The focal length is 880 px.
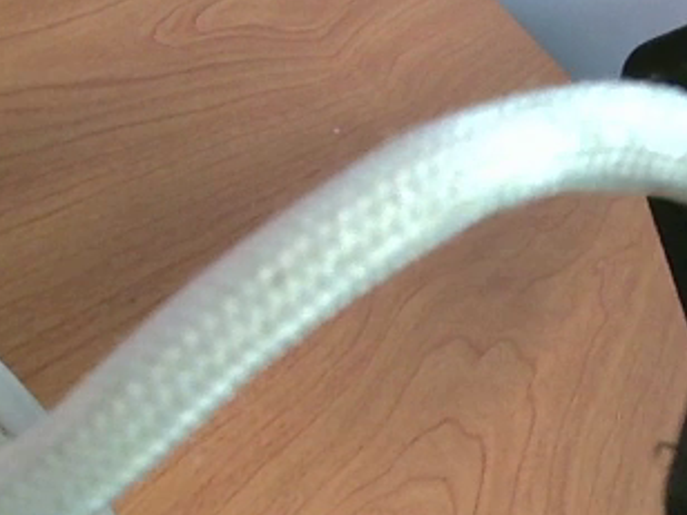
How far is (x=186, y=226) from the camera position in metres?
0.273

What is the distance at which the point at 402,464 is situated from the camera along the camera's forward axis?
0.266 m

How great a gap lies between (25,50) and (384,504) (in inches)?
7.10

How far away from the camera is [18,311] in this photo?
0.707 feet

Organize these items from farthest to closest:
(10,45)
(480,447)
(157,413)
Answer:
(480,447), (10,45), (157,413)

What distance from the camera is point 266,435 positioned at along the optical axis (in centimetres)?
24.0

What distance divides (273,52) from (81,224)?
0.154 m

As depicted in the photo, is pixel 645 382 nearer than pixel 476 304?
No

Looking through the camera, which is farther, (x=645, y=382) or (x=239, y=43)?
(x=645, y=382)

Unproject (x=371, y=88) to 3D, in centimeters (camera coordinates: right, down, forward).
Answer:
(1.3, -7.7, 40.7)

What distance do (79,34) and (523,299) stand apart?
0.205 m

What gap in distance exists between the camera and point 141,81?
0.304m

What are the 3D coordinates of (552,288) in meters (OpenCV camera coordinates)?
(0.093, 0.014, 0.396)

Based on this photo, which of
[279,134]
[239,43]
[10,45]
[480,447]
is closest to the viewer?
[10,45]

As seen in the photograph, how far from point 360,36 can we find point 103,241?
22.7cm

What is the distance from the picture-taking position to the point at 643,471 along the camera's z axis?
1.144ft

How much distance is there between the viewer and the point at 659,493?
34.6 centimetres

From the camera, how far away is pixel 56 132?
0.862ft

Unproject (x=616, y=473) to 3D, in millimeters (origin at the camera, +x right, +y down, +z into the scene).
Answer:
(106, 84, 336)

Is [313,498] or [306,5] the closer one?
[313,498]

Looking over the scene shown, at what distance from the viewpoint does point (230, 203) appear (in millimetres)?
293

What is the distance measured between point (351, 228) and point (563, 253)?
0.389 m

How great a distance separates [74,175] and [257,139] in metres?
0.086
